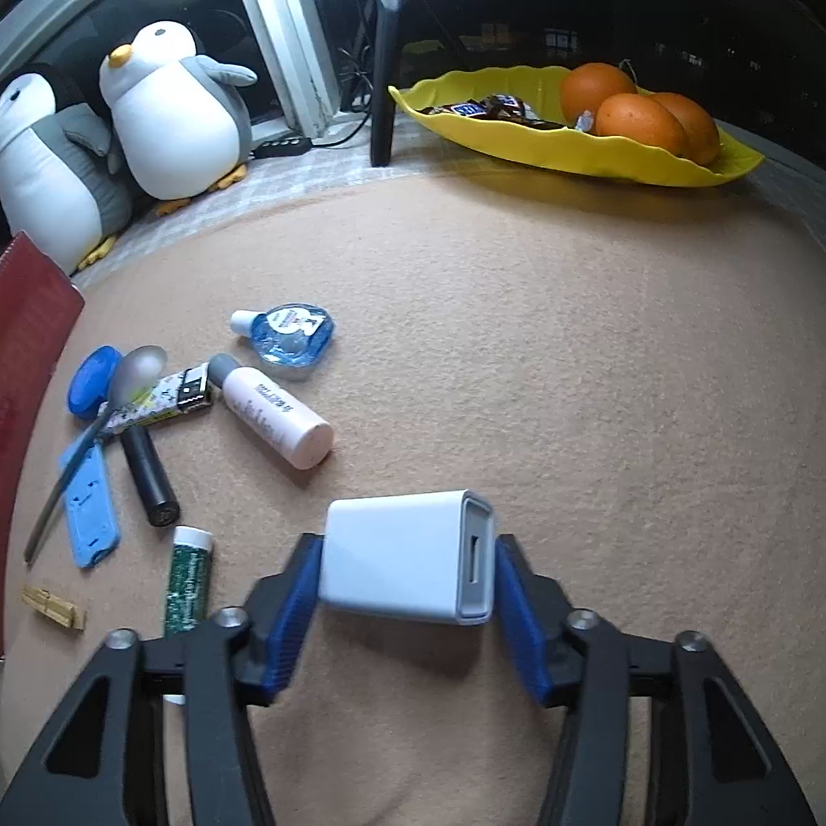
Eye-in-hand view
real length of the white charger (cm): 4.9
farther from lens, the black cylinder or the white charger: black cylinder
